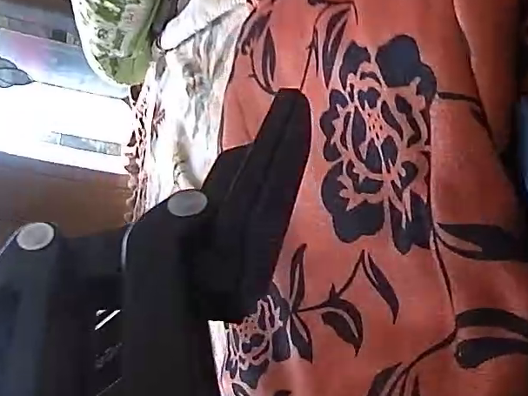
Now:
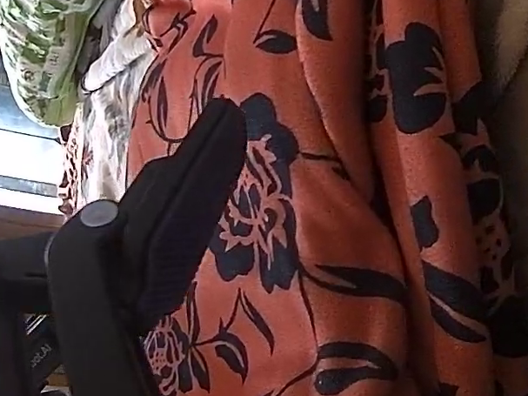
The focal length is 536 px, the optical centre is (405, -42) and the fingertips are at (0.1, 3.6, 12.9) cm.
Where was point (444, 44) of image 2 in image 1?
out of view
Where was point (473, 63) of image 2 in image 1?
out of view
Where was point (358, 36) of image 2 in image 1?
out of view
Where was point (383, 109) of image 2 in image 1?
out of view
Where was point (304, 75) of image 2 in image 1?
[455, 15]
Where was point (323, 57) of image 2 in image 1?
out of view
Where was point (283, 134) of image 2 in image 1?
[430, 79]
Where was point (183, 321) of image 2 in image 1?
[283, 286]
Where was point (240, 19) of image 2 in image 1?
out of view
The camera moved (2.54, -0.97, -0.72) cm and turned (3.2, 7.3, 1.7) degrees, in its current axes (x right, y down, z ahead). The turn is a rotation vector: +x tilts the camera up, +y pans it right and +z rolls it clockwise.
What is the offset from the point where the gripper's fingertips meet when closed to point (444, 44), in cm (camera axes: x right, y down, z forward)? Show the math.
Match in image 1: out of view, so can't triangulate
Estimated depth ≈ 13.7 cm
Right of the camera = (x - centre x) · depth / focal length = (444 - 405) · 13.7 / 536 = 1.0 cm
Down from the camera = (y - centre y) · depth / focal length = (44 - (-42)) · 13.7 / 536 = 2.2 cm
Offset = (right, down, depth) - fingertips = (1.0, 2.2, 13.7) - (0.1, 3.6, 12.9) = (0.9, -1.4, 0.8) cm
Is that point where the fingertips would close? maybe
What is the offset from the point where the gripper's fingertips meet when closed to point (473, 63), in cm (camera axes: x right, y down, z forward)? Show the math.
Match in image 1: out of view, so can't triangulate
Estimated depth ≈ 13.7 cm
Right of the camera = (x - centre x) · depth / focal length = (473 - 405) · 13.7 / 536 = 1.7 cm
Down from the camera = (y - centre y) · depth / focal length = (63 - (-42)) · 13.7 / 536 = 2.7 cm
Offset = (right, down, depth) - fingertips = (1.7, 2.7, 13.7) - (0.1, 3.6, 12.9) = (1.6, -0.9, 0.8) cm
Is that point where the fingertips would close? maybe
